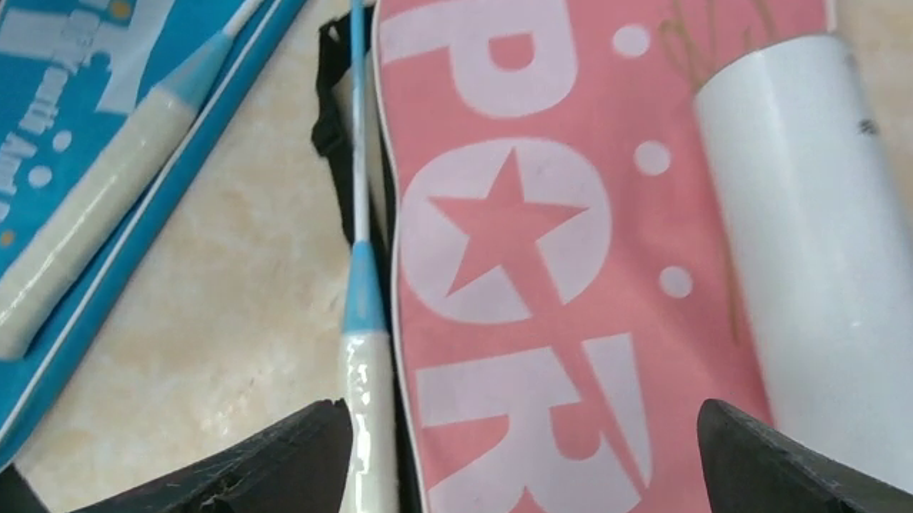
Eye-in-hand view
Would you say the white tube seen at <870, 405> or the blue cover seen at <87, 40> is farther from the gripper's fingertips?
blue cover
Moving the gripper left: does that take it away from the pink cover seen at <572, 319>?
Yes
In the image, to move the pink cover seen at <572, 319> to the blue cover seen at <87, 40>, is the direction down or up?
up
moving the gripper 8in forward: do the fingertips end up past the pink cover seen at <572, 319>?
Yes
